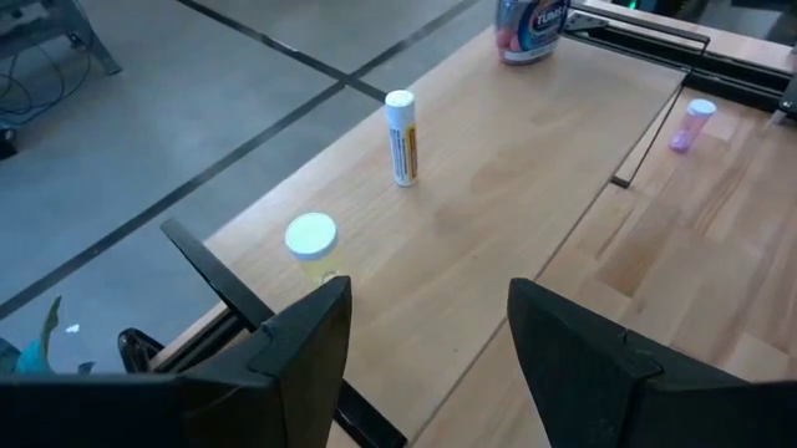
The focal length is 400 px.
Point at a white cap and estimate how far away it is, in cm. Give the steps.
Pixel: (311, 234)
Opposite edges: (285, 237), (336, 237)
Size in pixels = 336 - 285 = 51 px
True size: about 2.7 cm
Depth = focal length * true size / size in pixels = 400 * 2.7 / 51 = 21.2 cm
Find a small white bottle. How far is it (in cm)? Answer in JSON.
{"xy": [400, 100], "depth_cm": 25.1}
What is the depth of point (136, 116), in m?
2.096
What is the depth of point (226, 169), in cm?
177.8
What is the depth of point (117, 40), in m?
2.642
